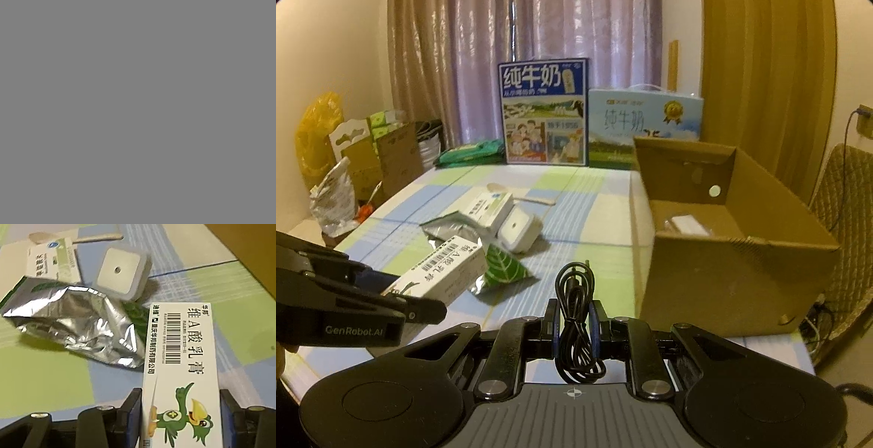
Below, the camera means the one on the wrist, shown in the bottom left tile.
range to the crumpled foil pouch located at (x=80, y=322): 11.6 inches.
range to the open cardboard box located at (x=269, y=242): 12.4 inches.
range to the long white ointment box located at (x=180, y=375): 5.7 inches.
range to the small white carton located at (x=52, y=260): 15.3 inches.
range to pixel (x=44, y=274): 14.5 inches.
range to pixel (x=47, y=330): 11.8 inches.
